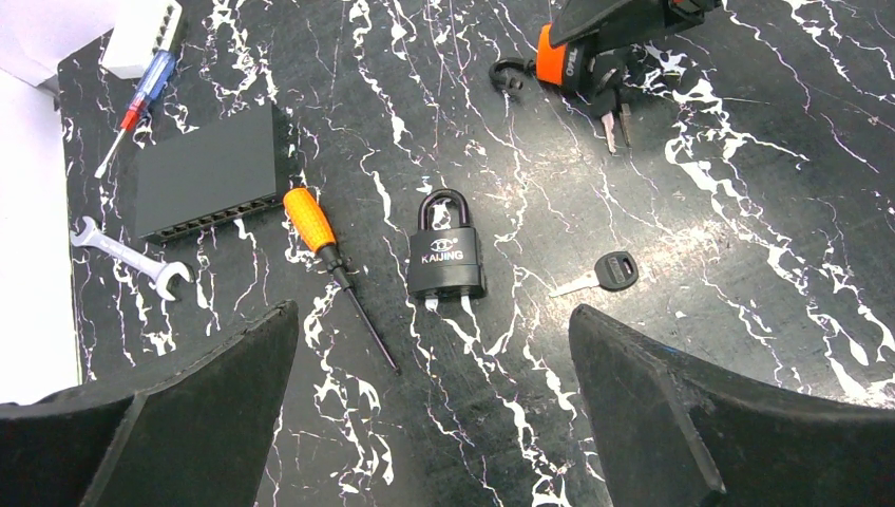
Splitting the image down the middle and listing items per half, on which half's list, left or right, does the black box at (212, 174) not appear?
Right.
Would the black box at (212, 174) sit on the left once the photo is rotated through 180 degrees?
No.
